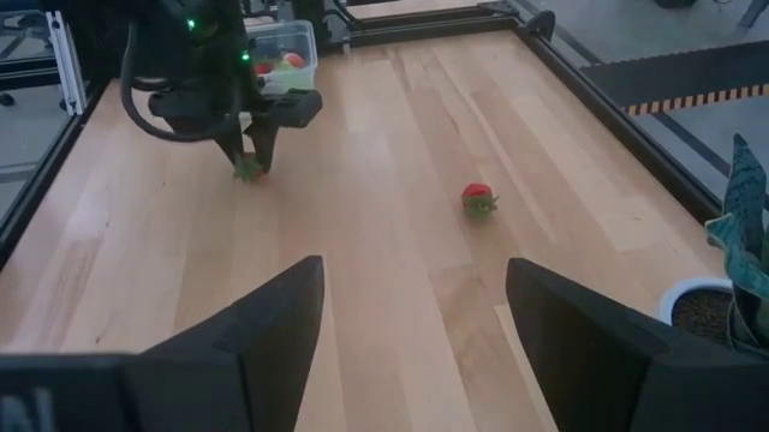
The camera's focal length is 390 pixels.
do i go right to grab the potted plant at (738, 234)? Yes
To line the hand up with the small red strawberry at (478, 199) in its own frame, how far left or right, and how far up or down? Right by 88 millimetres, down by 75 millimetres
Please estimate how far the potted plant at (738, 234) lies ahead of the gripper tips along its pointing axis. 36 millimetres
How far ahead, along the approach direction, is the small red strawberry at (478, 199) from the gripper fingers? 293 millimetres
